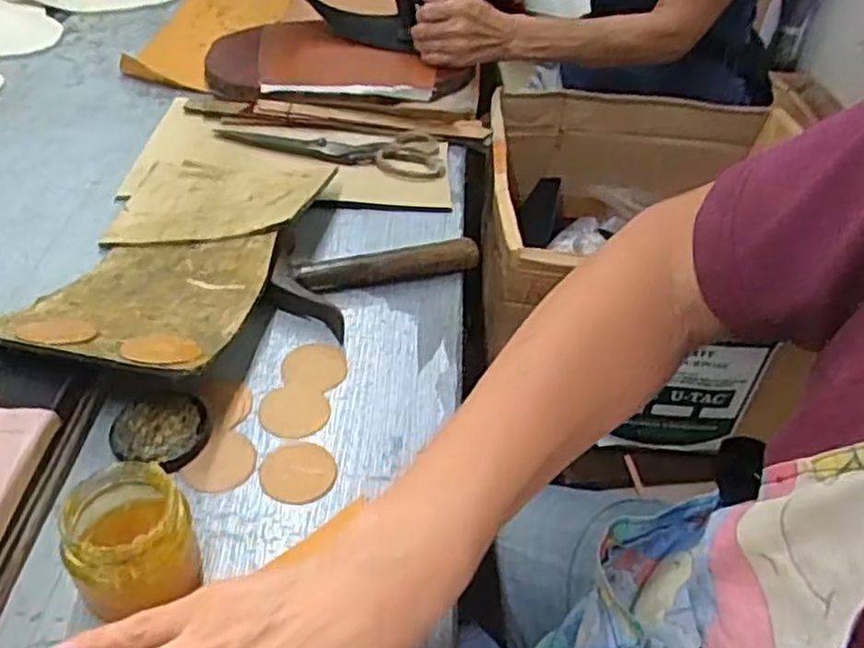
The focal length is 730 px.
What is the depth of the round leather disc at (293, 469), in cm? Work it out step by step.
Edge pixels: (259, 472), (338, 472)
Real size ~ 4.8 cm
Size in the image = 338 - 259 = 79 px
Distance from the camera = focal length * real size / size in the image = 730 * 4.8 / 79 = 44.4 cm
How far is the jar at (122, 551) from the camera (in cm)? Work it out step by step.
Edge pixels: (105, 467), (153, 607)
Real size ~ 7.6 cm
Size in the image = sqrt((153 - 105)**2 + (607 - 467)**2) = 148 px
Distance from the camera = focal length * real size / size in the image = 730 * 7.6 / 148 = 37.5 cm
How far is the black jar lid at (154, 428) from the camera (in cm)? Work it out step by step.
Edge pixels: (109, 431), (211, 431)
Real size ~ 6.4 cm
Size in the image = 211 - 109 = 102 px
Distance from the camera = focal length * real size / size in the image = 730 * 6.4 / 102 = 45.8 cm
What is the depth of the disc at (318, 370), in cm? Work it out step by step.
Edge pixels: (281, 367), (347, 367)
Real size ~ 4.7 cm
Size in the image = 347 - 281 = 66 px
Distance from the camera = focal length * real size / size in the image = 730 * 4.7 / 66 = 52.0 cm
